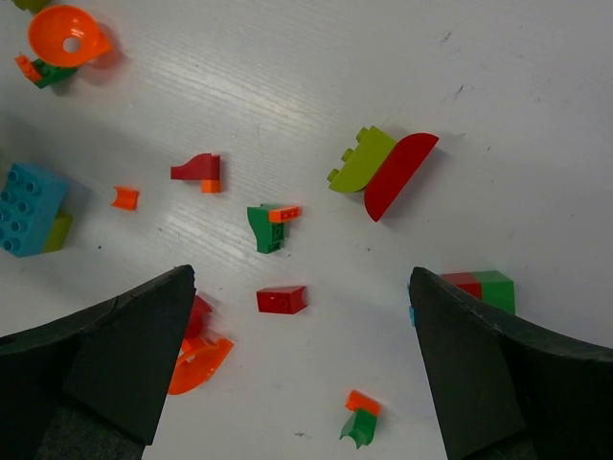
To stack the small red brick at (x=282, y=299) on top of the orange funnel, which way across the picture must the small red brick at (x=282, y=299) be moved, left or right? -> left
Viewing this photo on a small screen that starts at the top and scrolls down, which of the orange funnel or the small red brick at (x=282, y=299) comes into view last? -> the small red brick
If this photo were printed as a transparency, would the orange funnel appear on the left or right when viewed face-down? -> right
